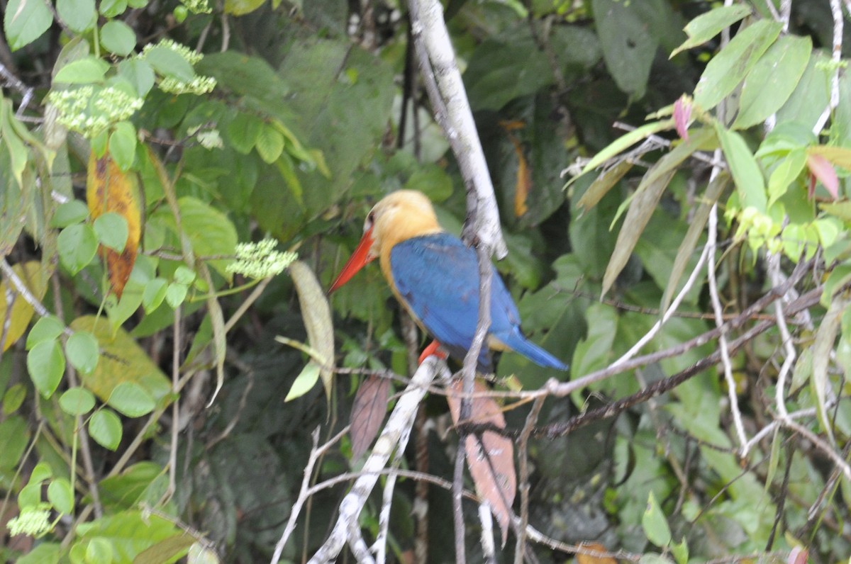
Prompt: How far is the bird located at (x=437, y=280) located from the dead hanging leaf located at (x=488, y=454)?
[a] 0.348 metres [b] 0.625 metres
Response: a

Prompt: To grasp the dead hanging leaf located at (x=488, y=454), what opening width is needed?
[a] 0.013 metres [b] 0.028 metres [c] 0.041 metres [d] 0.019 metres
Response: c

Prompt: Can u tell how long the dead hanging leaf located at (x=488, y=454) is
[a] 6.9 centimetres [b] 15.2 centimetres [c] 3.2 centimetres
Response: b

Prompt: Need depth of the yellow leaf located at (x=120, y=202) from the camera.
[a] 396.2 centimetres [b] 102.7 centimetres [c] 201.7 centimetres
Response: b

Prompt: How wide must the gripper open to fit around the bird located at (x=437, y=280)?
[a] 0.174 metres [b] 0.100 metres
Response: b

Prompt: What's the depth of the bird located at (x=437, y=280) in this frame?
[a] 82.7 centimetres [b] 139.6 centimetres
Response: b

